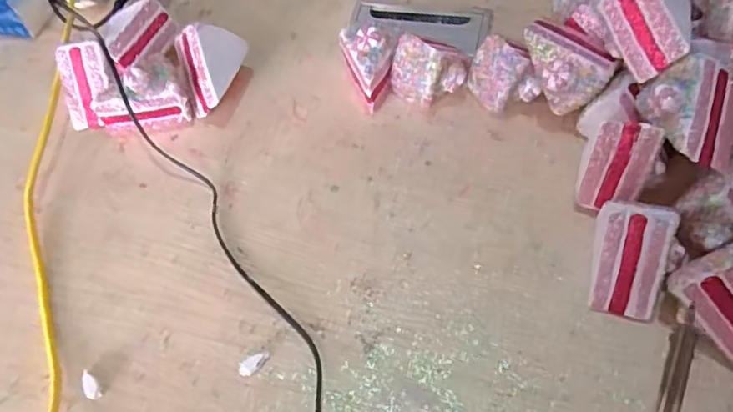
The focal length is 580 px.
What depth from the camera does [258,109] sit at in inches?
24.26

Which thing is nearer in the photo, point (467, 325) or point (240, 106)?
point (467, 325)

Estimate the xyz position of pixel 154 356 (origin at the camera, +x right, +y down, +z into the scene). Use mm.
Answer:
(-175, 124, 476)

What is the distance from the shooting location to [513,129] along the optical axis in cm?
57.3

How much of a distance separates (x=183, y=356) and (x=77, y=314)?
0.105m

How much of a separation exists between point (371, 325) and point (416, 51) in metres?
0.269

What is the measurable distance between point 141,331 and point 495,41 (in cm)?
41.7

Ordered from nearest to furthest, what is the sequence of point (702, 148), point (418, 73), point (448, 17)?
point (702, 148) < point (418, 73) < point (448, 17)

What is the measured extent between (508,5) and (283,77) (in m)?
0.272

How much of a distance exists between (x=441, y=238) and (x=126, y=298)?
282 mm

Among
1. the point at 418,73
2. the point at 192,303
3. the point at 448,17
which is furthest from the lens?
the point at 448,17

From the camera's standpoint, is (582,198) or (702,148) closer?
(702,148)

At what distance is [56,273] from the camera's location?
0.521 meters

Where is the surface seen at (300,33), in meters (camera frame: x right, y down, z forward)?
(-0.077, -0.203, 0.678)

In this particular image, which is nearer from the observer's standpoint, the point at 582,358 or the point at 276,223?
the point at 582,358

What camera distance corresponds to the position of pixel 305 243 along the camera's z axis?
20.59 inches

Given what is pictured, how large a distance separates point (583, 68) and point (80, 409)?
1.672 feet

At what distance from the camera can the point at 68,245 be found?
1.773 feet

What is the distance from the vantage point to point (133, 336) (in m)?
0.482

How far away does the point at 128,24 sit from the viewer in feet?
1.972

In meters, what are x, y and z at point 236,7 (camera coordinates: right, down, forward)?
(-0.161, -0.246, 0.713)

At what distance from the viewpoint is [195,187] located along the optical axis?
560 millimetres

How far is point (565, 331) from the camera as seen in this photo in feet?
1.536
